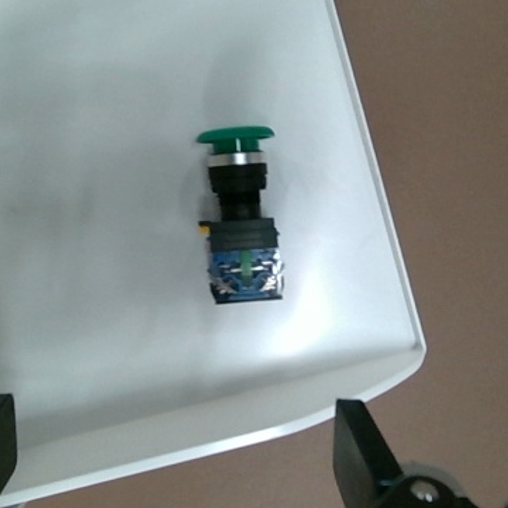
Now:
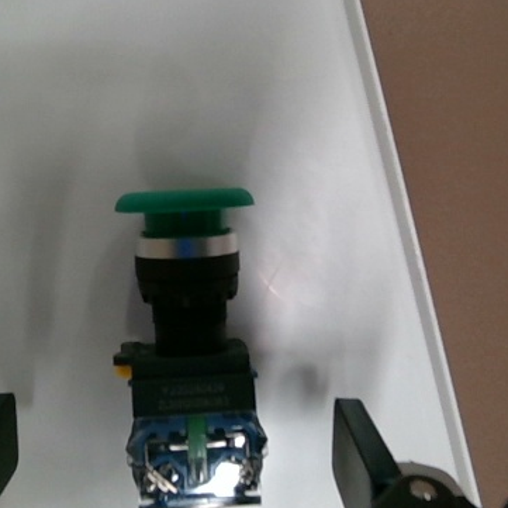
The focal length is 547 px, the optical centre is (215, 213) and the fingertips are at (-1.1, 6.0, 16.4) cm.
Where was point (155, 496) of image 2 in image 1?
[224, 295]
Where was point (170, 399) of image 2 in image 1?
[230, 242]
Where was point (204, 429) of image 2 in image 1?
[250, 259]
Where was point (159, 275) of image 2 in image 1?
[222, 174]
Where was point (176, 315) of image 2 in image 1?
[232, 197]
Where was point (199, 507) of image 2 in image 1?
[248, 300]
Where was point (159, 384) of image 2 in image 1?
[224, 235]
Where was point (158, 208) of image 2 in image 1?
[219, 137]
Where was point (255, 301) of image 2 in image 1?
[278, 195]
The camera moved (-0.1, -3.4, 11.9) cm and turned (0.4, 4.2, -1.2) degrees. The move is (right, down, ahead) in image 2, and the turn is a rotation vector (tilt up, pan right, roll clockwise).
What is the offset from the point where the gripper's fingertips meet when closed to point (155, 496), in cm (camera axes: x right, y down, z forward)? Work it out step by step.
Same point in image 1: (224, 295)
Lens distortion: small
Without the rotation = (224, 295) rotated by (-0.4, -4.2, 1.2) degrees = (182, 299)
Disparity in y = 299 - 496 = -197 px
Pixels from centre = 299 - 213 = 86 px
Depth = (focal length × move down - pixels from centre × move ahead) / disparity = (547 × (-3.4) - 86 × 11.9) / (-197) = (-1859.8 - 1023.4) / (-197) = -2883.2 / (-197) = 14.6 cm
Right of the camera = (x - centre x) × depth / focal length = (155 - 215) × 14.6 / 547 = -1.6 cm
Down from the camera = (y - centre y) × depth / focal length = (496 - 213) × 14.6 / 547 = 7.6 cm
Offset = (right, down, depth) - fingertips = (-1.6, 7.6, 14.6) - (-1.1, 6.0, 16.4) = (-0.5, 1.6, -1.8) cm
Between the fingers? maybe
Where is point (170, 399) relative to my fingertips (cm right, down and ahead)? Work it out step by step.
Same point in image 1: (230, 242)
Lens distortion: small
Without the rotation = (230, 242) rotated by (-0.4, -4.2, 1.2) degrees = (189, 246)
Disparity in y = 246 - 399 = -153 px
Pixels from centre = 246 - 213 = 33 px
Depth = (focal length × move down - pixels from centre × move ahead) / disparity = (547 × (-3.4) - 33 × 11.9) / (-153) = (-1859.8 - 392.7) / (-153) = -2252.5 / (-153) = 14.7 cm
Right of the camera = (x - centre x) × depth / focal length = (170 - 215) × 14.7 / 547 = -1.2 cm
Down from the camera = (y - centre y) × depth / focal length = (399 - 213) × 14.7 / 547 = 5.0 cm
Offset = (right, down, depth) - fingertips = (-1.2, 5.0, 14.7) - (-1.1, 6.0, 16.4) = (-0.1, -1.0, -1.7) cm
Between the fingers? maybe
